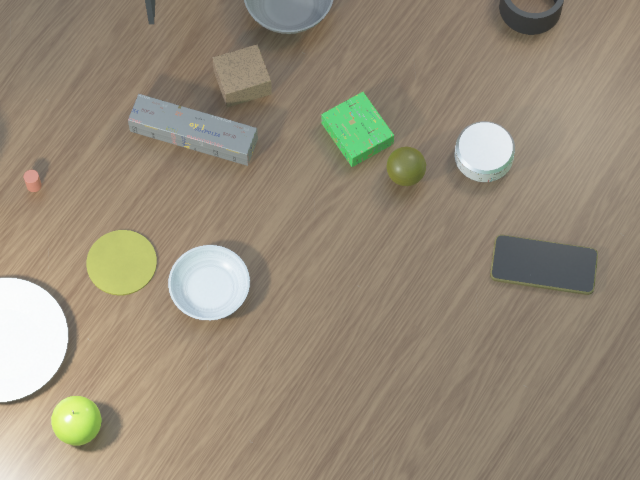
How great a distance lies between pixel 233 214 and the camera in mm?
2616

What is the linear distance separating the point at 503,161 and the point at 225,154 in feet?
1.307

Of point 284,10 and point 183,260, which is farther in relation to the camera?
point 284,10

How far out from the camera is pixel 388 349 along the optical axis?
253.3cm

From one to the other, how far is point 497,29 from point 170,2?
0.493 meters

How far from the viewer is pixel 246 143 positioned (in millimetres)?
2620

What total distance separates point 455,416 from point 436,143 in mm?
416

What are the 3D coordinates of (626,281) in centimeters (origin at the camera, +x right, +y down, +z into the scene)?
(43.1, 5.8, 257.4)

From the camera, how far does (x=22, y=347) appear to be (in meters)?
2.530

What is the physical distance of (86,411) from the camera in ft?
7.992

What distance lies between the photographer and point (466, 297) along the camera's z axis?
100.97 inches

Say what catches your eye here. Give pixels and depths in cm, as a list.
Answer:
- ball (406, 166): 258.7 cm
- box (242, 75): 266.0 cm

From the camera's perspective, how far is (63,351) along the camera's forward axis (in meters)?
2.507

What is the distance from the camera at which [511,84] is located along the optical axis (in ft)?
8.863

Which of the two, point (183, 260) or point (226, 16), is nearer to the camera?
point (183, 260)

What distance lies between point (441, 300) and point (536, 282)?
0.136 meters

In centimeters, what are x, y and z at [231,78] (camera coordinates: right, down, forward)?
(-12.8, -23.4, 265.8)
